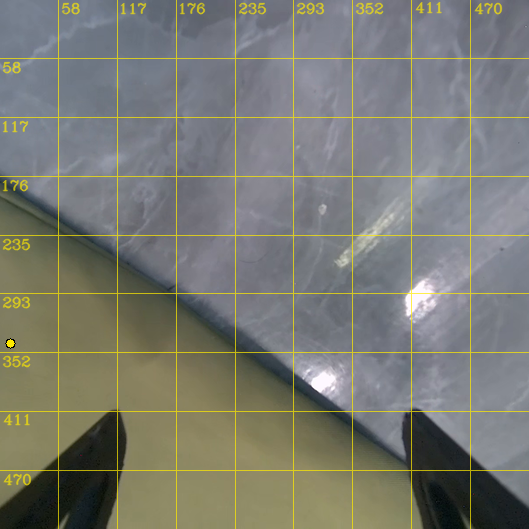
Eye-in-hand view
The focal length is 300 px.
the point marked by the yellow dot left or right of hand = Left.
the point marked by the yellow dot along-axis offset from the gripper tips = 4 cm.
